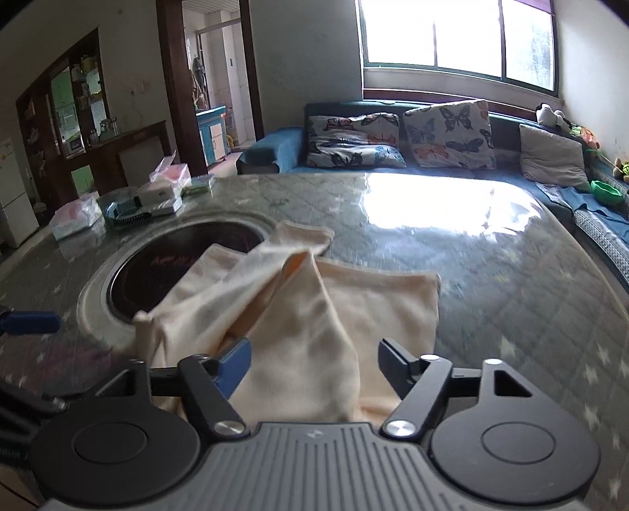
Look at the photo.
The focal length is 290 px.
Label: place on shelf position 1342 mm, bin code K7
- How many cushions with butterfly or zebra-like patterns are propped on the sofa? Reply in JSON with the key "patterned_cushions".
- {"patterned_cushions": 2}
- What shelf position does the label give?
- 1342 mm
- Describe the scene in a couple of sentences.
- A two-jawed gripper is held over a shiny table covered in a quilted star pattern, with crumpled beige fabric lying in front of it. Behind the table are a blue sofa with cushions under a bright window, an open doorway, and wooden shelving on the left.
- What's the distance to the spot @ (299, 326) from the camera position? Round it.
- Roughly 0.23 m
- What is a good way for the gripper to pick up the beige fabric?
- Pinch a raised fold gently and lift slowly so the fabric doesn't slip or drag.
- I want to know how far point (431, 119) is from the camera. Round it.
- Roughly 1.62 m
